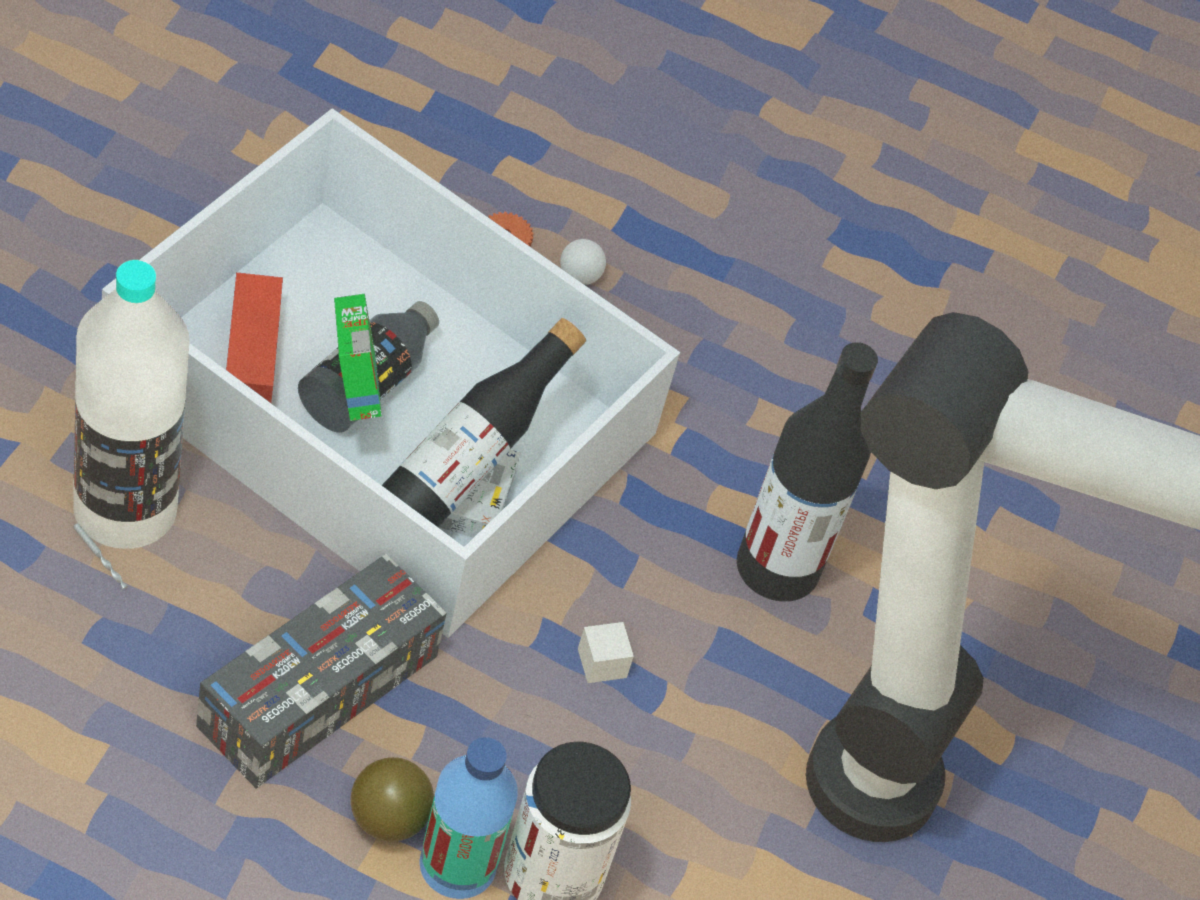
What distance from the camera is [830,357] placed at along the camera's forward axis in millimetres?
2582

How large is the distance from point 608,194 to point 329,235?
0.281 meters

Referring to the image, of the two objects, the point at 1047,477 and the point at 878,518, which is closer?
the point at 1047,477

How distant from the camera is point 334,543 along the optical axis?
2.352 m

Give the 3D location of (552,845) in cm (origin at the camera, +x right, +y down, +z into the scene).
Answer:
(-3.6, 30.2, 209.7)

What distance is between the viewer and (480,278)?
2.503 metres

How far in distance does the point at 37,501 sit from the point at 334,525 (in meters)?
0.255

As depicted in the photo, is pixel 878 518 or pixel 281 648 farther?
pixel 878 518

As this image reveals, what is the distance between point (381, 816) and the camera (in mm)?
2159

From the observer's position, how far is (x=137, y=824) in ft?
7.146

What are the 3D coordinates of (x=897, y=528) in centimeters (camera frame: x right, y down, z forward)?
(21.9, 5.8, 202.1)

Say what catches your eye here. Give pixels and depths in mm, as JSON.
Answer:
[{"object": "ball", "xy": [392, 799], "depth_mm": 2158}]

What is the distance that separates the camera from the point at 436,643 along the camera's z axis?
2292 millimetres

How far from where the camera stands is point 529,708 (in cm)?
230.1

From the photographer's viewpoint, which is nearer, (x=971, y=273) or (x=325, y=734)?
(x=325, y=734)

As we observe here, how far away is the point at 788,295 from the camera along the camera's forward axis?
261.9 cm

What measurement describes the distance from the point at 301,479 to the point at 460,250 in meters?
0.298

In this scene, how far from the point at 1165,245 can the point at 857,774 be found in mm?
762
